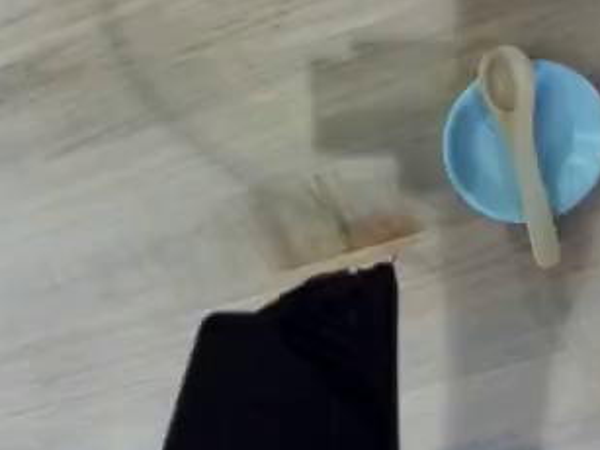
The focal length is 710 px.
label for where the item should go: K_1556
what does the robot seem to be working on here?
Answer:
maybe moving tableware around
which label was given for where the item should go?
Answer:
the label given is K_1556.
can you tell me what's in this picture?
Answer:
a pale spoon rests across a round blue dish on a light wood-look surface, with a dark gripper part reaching in from the bottom.
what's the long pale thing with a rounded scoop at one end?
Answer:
a spoon
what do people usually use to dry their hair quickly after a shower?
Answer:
a hair dryer
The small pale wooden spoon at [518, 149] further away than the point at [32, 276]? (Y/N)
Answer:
N.
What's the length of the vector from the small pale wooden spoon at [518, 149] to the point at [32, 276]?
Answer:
0.258 meters.
